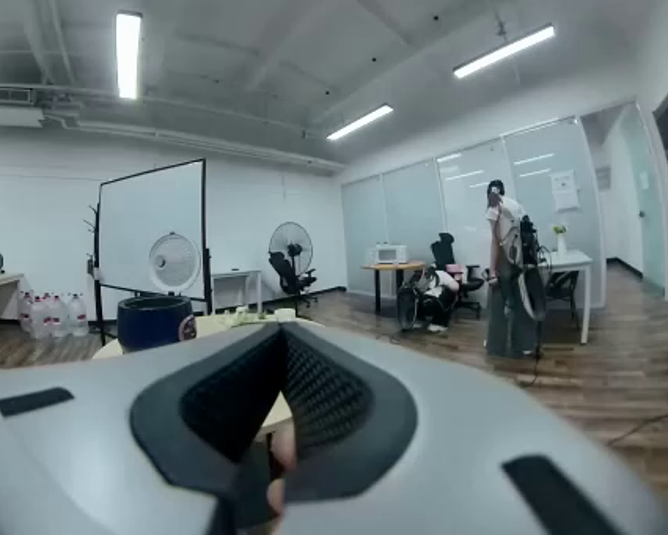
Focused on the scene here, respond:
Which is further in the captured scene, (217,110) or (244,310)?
(217,110)

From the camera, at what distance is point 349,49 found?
2.425 metres

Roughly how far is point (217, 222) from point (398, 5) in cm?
398.1

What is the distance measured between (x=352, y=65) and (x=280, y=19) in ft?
4.488

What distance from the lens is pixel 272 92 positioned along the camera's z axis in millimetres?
3167

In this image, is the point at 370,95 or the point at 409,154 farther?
the point at 409,154

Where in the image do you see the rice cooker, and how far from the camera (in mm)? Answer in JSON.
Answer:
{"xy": [153, 318], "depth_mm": 636}

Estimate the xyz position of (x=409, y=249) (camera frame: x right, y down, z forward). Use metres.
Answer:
(1.292, -0.279, 4.100)

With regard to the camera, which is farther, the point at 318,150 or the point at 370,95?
the point at 318,150

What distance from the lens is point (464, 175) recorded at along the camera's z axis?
3287 mm

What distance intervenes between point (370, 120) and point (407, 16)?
147.3 cm

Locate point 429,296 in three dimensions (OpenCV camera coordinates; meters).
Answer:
(1.116, 0.360, 2.826)

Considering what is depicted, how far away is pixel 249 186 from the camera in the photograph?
3.786 meters

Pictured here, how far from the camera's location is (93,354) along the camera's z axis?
1.695 meters

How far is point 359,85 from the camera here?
119.38 inches

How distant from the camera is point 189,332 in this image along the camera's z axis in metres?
0.740

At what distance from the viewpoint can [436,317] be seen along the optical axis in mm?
2978

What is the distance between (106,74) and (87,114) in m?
0.634
